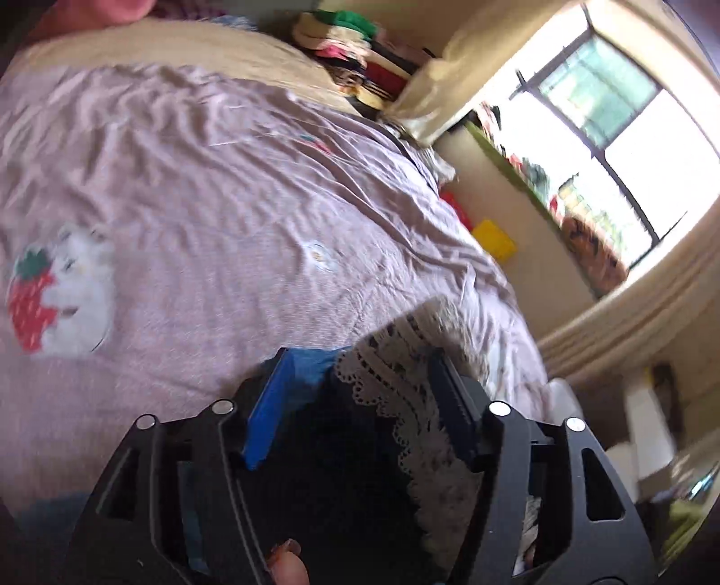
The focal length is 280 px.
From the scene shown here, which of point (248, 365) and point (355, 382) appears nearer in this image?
point (355, 382)

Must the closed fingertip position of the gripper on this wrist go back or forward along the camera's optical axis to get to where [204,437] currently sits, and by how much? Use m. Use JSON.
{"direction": "back", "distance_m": 0.074}

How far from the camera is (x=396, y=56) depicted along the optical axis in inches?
50.67

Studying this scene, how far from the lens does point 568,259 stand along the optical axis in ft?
4.13

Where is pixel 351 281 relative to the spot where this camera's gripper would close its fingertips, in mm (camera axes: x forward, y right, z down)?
(127, -7, -39)

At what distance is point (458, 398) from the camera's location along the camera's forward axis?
3.11 inches

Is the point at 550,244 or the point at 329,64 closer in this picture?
the point at 329,64

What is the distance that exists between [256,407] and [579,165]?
2.51m

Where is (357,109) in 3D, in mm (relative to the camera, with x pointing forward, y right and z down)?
(1379, -11, -1031)

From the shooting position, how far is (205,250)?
0.575ft

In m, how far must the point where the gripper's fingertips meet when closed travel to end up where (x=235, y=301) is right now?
0.10

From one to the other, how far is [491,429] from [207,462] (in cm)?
7.5

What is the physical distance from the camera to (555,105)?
5.152 feet

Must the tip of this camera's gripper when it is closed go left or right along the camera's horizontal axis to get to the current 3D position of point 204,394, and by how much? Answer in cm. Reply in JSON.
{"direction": "left", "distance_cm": 8.5}

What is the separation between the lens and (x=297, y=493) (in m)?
0.12

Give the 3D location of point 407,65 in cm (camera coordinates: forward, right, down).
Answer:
(134.7, 30.6, -142.6)

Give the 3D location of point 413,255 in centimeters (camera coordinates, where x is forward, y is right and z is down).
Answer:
(35.4, 7.0, -4.1)

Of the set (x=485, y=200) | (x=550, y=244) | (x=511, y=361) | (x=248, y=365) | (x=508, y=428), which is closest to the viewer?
(x=508, y=428)

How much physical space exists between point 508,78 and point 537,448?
2.66 metres

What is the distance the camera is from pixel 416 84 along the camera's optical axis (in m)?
1.39

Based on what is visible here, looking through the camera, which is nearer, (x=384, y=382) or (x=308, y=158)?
(x=384, y=382)

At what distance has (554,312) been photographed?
4.307 feet

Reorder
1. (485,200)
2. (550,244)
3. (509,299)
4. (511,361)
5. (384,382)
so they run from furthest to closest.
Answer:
(485,200), (550,244), (509,299), (511,361), (384,382)

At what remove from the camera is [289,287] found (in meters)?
0.21

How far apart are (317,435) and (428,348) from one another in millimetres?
86

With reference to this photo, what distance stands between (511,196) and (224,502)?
1.82 m

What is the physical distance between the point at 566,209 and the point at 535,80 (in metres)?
1.28
